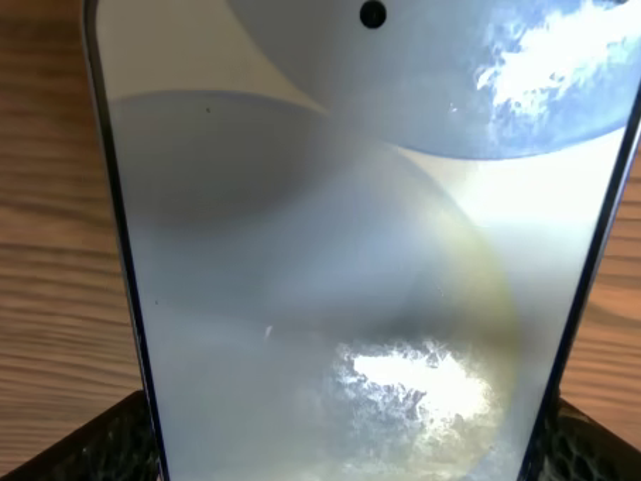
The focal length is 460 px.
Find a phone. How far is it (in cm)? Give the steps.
Position in the image: (370, 150)
Edges: (122, 253), (600, 253)
Apparent size = 600 − 122 = 478 px
Actual size ≈ 7.4 cm
Distance = focal length × actual size / apparent size = 460 × 7.4 / 478 = 7.1 cm
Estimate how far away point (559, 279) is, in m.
0.072
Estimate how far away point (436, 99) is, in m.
0.062
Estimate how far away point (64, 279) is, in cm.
13.1
